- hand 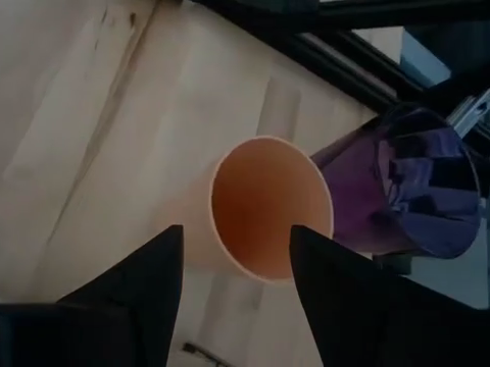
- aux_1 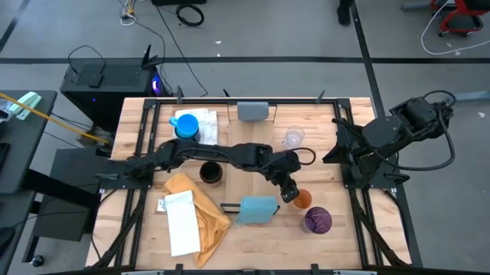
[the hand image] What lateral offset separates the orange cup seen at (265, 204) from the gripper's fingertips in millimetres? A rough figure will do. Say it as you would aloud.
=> Right by twenty-five millimetres.
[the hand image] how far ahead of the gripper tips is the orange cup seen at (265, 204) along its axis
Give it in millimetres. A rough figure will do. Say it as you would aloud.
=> One hundred two millimetres.
